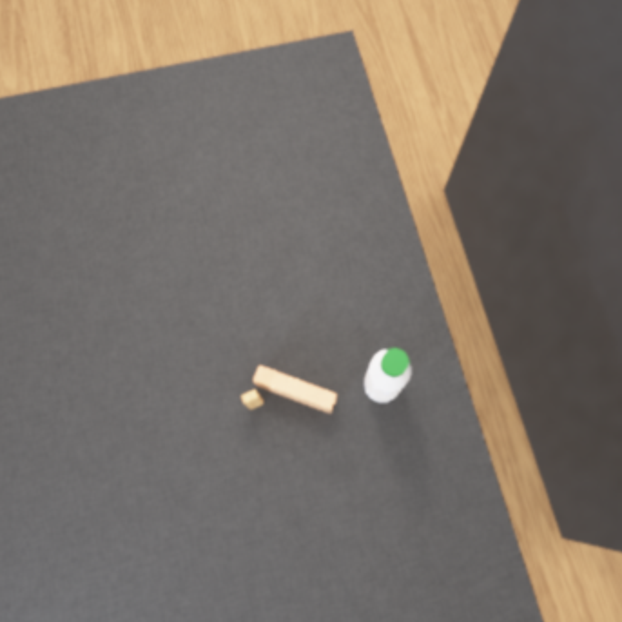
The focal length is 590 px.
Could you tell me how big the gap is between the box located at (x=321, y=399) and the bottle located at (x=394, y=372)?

approx. 4.0 centimeters

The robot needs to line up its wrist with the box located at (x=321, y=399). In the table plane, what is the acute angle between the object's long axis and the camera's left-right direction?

approx. 21 degrees

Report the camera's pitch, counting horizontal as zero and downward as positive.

approx. 74 degrees

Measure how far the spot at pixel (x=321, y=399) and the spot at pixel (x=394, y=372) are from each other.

approx. 13.4 centimeters

